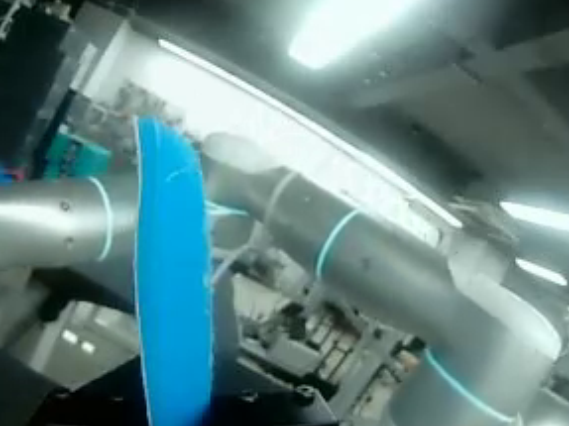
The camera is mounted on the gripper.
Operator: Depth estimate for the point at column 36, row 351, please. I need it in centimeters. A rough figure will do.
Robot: 109 centimeters
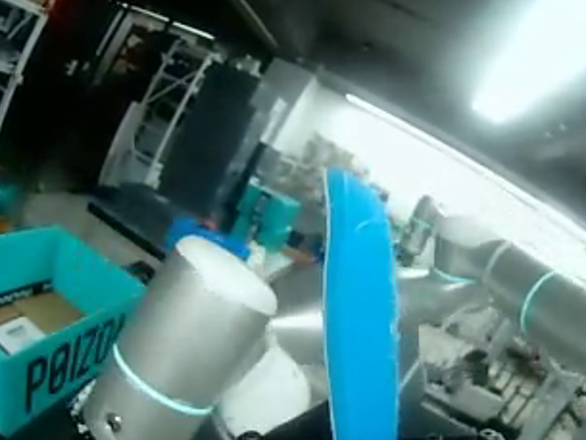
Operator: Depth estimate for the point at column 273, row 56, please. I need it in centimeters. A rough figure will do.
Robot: 628 centimeters
